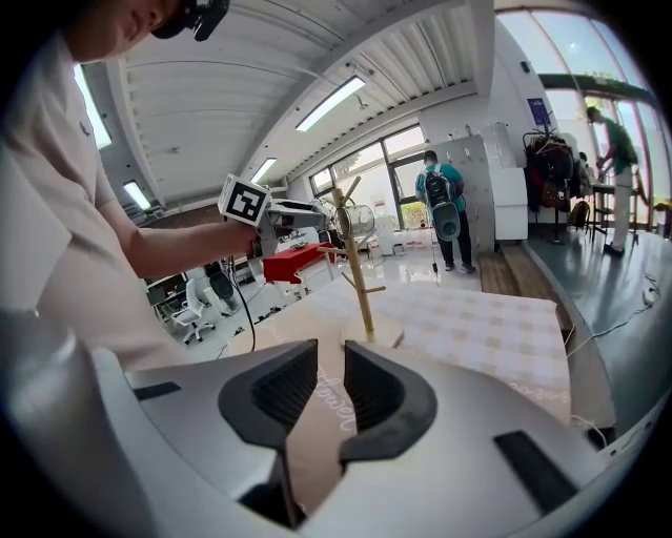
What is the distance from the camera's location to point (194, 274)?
3.016 m

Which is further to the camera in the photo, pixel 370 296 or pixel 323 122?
pixel 323 122

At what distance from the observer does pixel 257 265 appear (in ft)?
14.403

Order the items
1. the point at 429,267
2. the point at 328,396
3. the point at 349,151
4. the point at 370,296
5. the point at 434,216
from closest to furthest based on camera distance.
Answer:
the point at 328,396
the point at 370,296
the point at 434,216
the point at 429,267
the point at 349,151

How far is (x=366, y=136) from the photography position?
9.322 ft

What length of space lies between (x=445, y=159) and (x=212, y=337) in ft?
14.447

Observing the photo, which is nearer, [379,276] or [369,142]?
[379,276]

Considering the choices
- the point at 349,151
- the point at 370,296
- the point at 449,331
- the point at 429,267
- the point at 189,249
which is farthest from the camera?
the point at 349,151

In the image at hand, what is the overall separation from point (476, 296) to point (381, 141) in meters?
3.968

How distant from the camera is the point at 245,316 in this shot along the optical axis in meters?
2.308

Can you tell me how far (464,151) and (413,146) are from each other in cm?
129.4

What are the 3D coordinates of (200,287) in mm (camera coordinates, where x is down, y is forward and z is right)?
(437, 2998, -3120)

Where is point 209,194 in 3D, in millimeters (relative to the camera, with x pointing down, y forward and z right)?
(-2127, 3614, -3646)

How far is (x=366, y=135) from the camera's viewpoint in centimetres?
282.4

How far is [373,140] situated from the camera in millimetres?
2971

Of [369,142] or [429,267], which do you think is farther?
[369,142]

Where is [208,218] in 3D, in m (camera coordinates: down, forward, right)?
(-1.450, 3.720, -3.653)

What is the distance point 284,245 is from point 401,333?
5057mm

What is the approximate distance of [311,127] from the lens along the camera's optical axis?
2467 mm

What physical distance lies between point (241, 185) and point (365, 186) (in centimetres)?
410.5

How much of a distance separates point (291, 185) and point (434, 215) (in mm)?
4829

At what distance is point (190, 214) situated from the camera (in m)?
3.356

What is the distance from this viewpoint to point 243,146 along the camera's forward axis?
2.318 m
